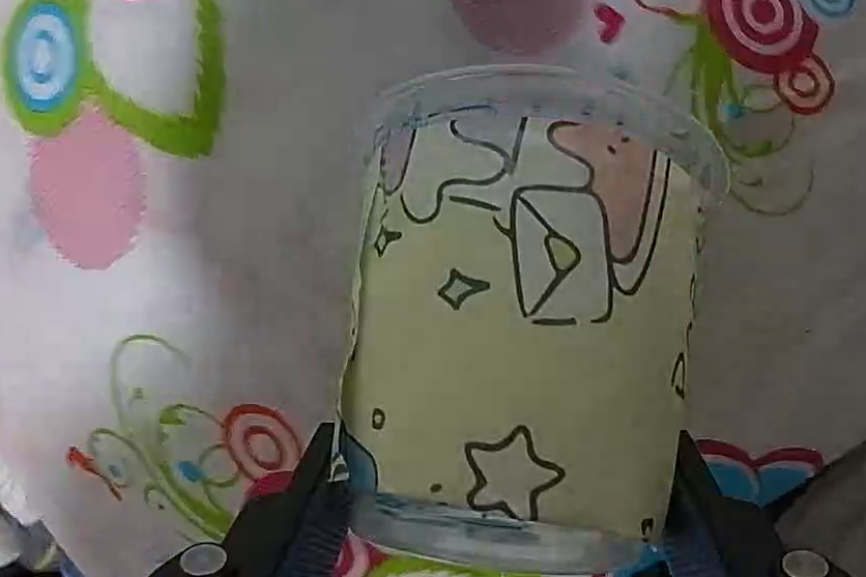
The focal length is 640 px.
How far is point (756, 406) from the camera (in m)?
0.17
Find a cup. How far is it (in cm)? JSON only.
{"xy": [533, 206], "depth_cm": 9.2}
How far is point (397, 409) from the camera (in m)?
0.09
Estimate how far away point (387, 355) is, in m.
0.09
